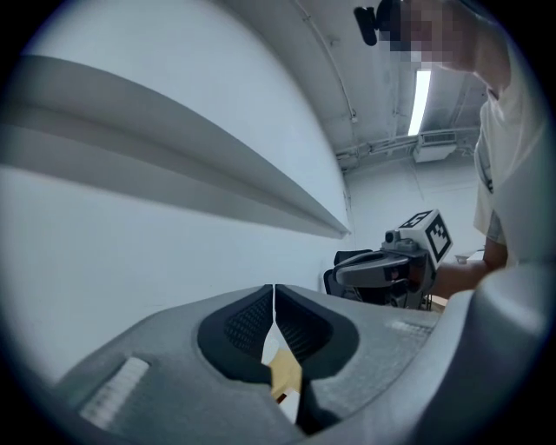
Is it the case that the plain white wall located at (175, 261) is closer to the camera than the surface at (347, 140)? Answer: yes
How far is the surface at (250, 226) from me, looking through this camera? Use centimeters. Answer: about 51.8cm
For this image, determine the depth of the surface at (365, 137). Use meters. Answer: about 2.000m
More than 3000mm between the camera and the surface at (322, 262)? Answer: no
